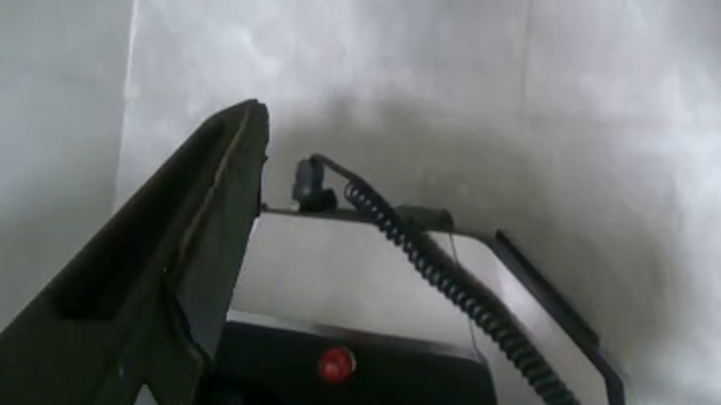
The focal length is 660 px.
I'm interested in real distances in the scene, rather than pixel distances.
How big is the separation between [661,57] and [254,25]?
523 mm

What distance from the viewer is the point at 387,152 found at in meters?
0.82

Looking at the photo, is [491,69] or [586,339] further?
[491,69]

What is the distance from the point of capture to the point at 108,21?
3.077 ft

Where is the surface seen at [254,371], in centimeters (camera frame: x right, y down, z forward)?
(-8.9, 14.6, 61.7)

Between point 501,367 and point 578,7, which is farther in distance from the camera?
point 578,7

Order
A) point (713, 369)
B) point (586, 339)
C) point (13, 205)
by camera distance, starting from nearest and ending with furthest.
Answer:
point (586, 339) < point (713, 369) < point (13, 205)

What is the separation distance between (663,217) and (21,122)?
0.76m

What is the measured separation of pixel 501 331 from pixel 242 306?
23.7 centimetres

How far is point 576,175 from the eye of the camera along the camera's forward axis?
2.351 ft

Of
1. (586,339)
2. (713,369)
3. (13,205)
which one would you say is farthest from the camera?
(13,205)

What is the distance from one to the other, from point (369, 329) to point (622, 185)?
0.33 meters

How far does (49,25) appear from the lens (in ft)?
2.85

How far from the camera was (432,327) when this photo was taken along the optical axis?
0.53 metres

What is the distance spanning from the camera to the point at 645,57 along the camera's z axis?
682 mm

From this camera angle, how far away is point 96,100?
3.104ft

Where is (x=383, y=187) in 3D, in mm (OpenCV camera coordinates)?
(31, -20, 819)

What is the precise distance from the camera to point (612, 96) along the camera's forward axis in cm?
69.8

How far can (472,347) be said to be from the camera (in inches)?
20.34

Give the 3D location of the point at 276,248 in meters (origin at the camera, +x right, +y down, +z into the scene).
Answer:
(-0.069, 0.038, 0.594)

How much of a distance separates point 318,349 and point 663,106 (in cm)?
43.6

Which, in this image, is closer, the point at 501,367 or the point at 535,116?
the point at 501,367

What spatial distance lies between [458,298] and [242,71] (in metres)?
0.52
